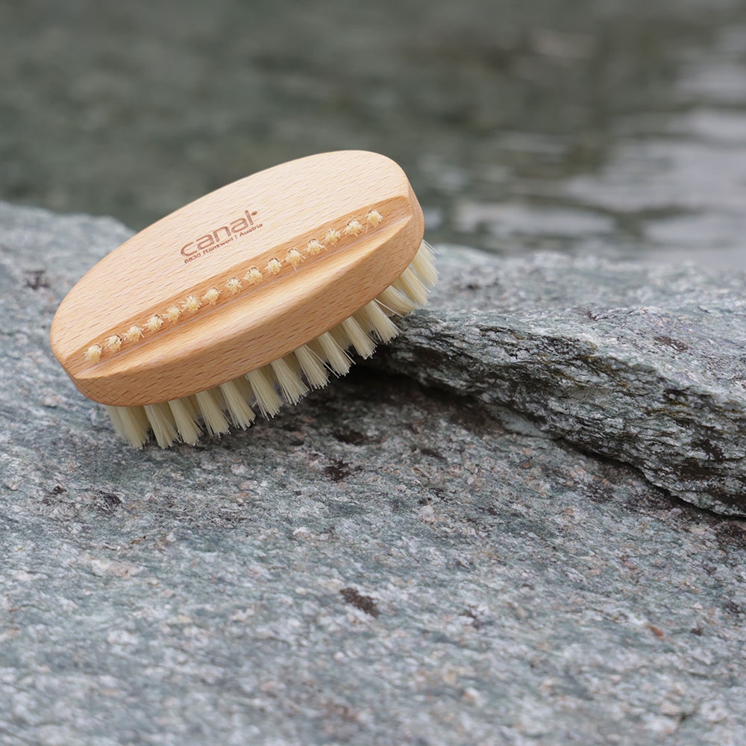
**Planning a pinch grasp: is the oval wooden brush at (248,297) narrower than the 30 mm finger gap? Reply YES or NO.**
NO

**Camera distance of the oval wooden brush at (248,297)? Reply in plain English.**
The camera sees the oval wooden brush at (248,297) at a depth of 0.29 m.

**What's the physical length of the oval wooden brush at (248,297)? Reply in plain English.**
The overall length of the oval wooden brush at (248,297) works out to 0.09 m.

